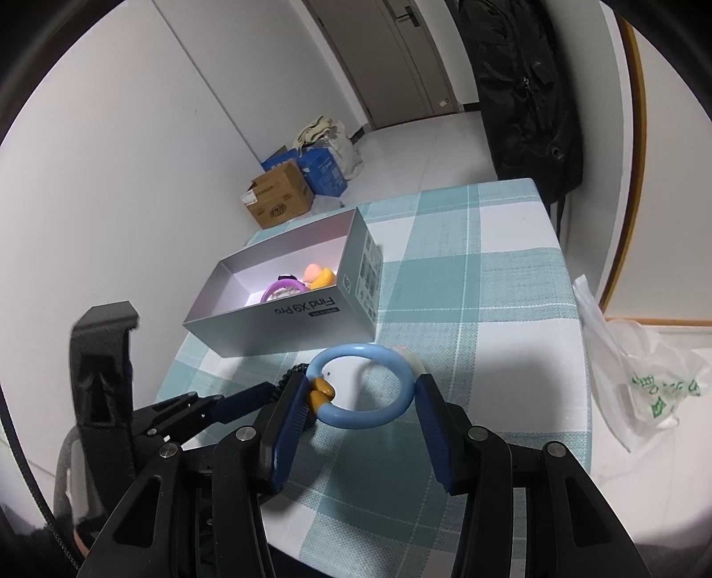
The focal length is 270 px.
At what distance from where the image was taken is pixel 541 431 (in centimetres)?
11.4

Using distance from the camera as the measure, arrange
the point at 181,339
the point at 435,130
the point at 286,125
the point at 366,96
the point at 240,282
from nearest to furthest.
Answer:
the point at 240,282 → the point at 181,339 → the point at 286,125 → the point at 435,130 → the point at 366,96

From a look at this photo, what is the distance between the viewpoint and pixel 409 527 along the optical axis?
111 mm

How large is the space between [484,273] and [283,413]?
0.585 feet

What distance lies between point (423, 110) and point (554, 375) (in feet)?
8.264

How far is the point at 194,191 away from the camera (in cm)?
92.3

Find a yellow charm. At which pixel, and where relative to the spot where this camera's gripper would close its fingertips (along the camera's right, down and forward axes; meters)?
(321, 394), offset (-0.019, 0.000, -0.015)

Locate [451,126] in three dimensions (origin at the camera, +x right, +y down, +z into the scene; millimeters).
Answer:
(641, -1341, 1611)

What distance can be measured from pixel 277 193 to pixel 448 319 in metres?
1.104

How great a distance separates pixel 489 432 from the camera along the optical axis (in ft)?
0.239

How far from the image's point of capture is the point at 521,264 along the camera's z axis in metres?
0.187

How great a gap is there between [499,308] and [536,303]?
27 millimetres

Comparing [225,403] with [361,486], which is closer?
[361,486]

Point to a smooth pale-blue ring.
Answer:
[361, 385]

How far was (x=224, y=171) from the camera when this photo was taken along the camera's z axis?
3.426 feet

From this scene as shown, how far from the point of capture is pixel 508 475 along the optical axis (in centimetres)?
5.4

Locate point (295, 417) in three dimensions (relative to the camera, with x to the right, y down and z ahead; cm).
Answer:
(-2.4, 3.9, 9.1)

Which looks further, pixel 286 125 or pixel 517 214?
pixel 286 125

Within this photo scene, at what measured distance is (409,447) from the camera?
143 millimetres
